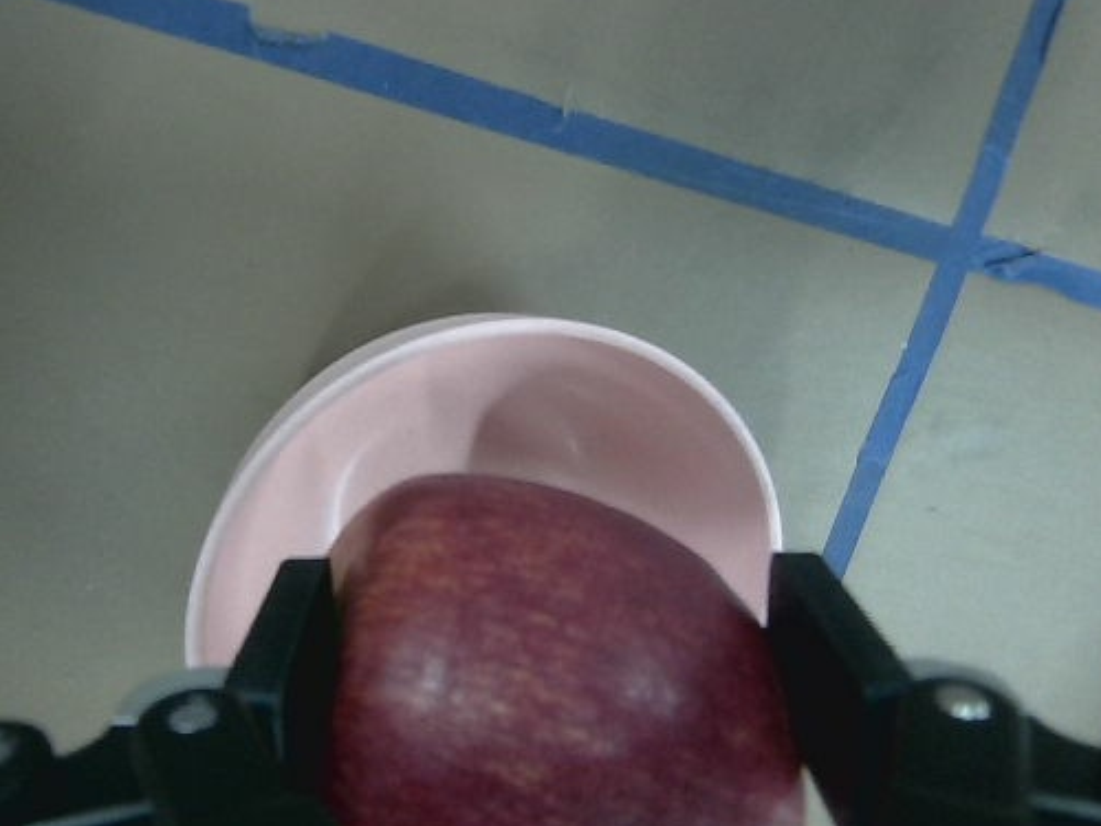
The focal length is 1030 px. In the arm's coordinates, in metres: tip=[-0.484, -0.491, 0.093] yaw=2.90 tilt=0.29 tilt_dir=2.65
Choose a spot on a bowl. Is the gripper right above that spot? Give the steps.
Bowl: pixel (584, 408)
Going straight down, the gripper lands at: (548, 610)
Offset right in the image ~ 0.028 m
Offset up in the image ~ 0.011 m
Image right, in the arm's axes = (cos(yaw), sin(yaw)) = (cos(2.90), sin(2.90)) = (-0.971, 0.239)
Image up, in the arm's axes = (-sin(yaw), cos(yaw)) = (-0.239, -0.971)
Move = offset right * image right + offset up * image up = 0.028 * (-0.971, 0.239) + 0.011 * (-0.239, -0.971) = (-0.030, -0.004) m
New position = tip + move = (-0.484, -0.491) + (-0.030, -0.004) = (-0.514, -0.495) m
Length of the move = sqrt((-0.030)**2 + (-0.004)**2) = 0.030 m
Lined up (within 0.02 m)? 0.030 >= 0.02, so no
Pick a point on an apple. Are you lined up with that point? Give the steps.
Apple: pixel (560, 716)
Going straight down, the gripper lands at: (548, 610)
Offset right in the image ~ -0.012 m
Offset up in the image ~ 0.008 m, ignoring height (the point only appears below the landing spot because of the viewpoint)
Image right, in the arm's axes = (cos(yaw), sin(yaw)) = (cos(2.90), sin(2.90)) = (-0.971, 0.239)
Image up, in the arm's axes = (-sin(yaw), cos(yaw)) = (-0.239, -0.971)
Move = offset right * image right + offset up * image up = -0.012 * (-0.971, 0.239) + 0.008 * (-0.239, -0.971) = (0.010, -0.011) m
New position = tip + move = (-0.484, -0.491) + (0.010, -0.011) = (-0.474, -0.502) m
Length of the move = sqrt(0.010**2 + (-0.011)**2) = 0.015 m
Lined up (within 0.02 m)? 0.015 < 0.02, so yes
